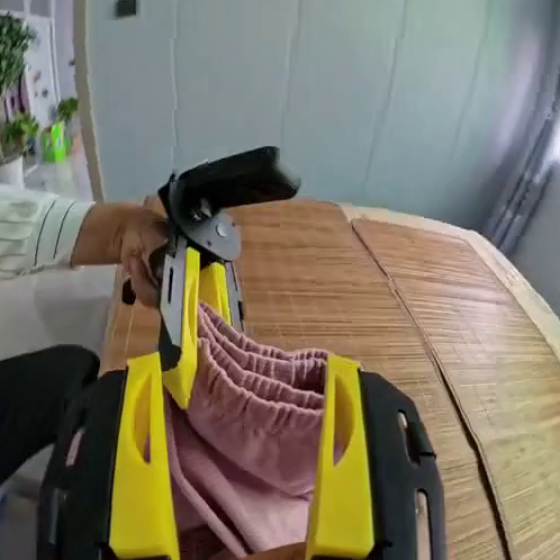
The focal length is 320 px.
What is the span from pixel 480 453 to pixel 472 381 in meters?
0.257

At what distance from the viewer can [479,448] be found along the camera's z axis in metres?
0.693

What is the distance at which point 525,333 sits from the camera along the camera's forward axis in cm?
119.4

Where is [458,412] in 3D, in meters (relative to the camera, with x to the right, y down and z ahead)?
(0.527, 0.343, 0.780)

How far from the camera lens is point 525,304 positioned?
1.407 m

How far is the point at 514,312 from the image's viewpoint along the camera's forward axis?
1.307m

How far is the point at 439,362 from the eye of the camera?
0.918 metres

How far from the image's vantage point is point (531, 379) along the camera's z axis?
96.4 centimetres

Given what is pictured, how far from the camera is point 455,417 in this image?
2.499 feet

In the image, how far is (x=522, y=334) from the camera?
1.180 meters

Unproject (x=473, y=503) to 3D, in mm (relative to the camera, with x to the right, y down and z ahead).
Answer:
(506, 502, 565)

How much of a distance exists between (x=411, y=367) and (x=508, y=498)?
477 millimetres

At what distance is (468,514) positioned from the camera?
21.33 inches

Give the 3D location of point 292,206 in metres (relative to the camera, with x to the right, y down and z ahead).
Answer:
(0.065, -0.360, 1.556)
